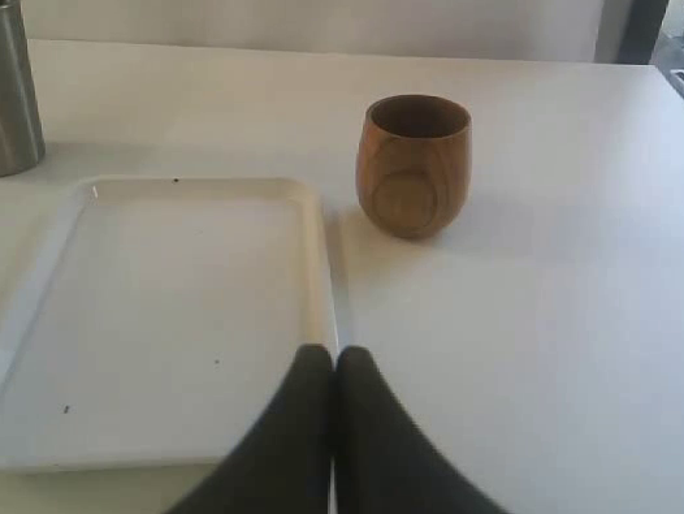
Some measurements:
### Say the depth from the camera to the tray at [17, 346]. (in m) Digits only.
0.35

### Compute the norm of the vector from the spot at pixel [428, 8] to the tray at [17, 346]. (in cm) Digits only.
57

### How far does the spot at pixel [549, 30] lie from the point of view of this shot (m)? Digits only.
0.74

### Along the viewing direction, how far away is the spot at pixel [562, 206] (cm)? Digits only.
49

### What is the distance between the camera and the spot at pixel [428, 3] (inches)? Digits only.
29

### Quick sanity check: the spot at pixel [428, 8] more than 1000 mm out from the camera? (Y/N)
N

